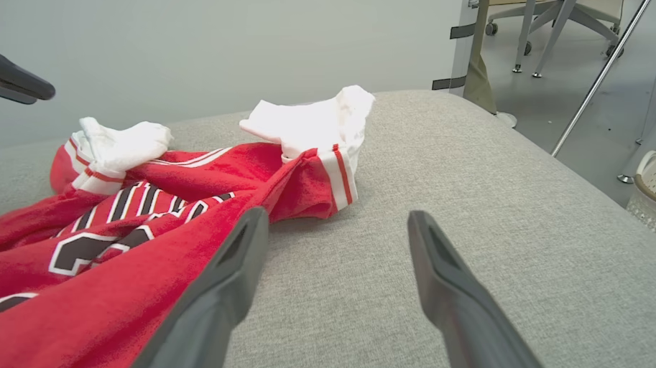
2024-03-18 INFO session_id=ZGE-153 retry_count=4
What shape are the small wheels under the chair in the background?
Round

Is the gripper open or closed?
The gripper is open.

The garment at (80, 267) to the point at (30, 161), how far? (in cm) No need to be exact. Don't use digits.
Twenty-five centimetres

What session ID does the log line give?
ZGE-153

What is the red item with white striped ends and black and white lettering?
A piece of clothing

